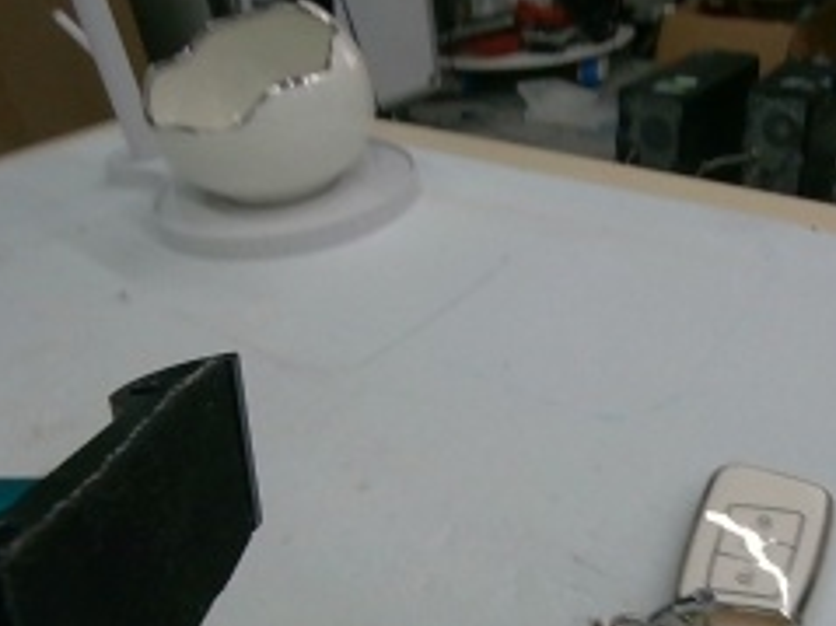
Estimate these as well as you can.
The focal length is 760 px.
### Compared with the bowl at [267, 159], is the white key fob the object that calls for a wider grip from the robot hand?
No.

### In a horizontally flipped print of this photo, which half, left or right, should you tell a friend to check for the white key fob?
Left.

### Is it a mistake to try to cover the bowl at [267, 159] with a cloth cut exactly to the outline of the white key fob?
Yes.

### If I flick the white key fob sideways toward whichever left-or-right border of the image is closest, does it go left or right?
Right.

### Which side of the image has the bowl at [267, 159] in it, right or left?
Left.

